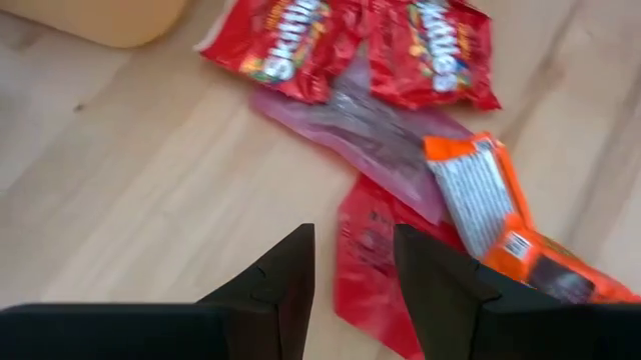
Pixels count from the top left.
Prompt: Left or right of the claw is the red candy packet at (431, 39)?
Response: Right.

Prompt: Determine the displacement, expressed in the gripper frame, that brings the fingertips to the pale pink-mauve packet at (373, 131).
Response: Right by 14mm, then up by 24mm, then forward by 65mm.

Prompt: Along the gripper's pointing direction, how far is the fingertip plane from the red candy packet at (431, 39)?
Response: ~84mm.

